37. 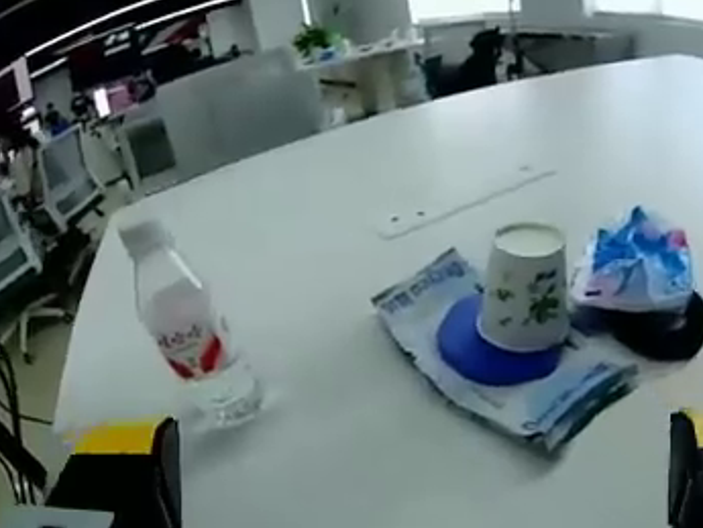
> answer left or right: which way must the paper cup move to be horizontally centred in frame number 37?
Left.
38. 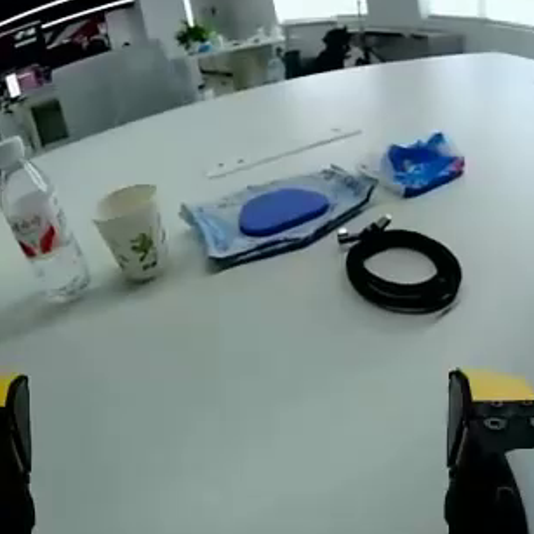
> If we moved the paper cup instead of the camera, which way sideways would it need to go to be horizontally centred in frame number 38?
Right.
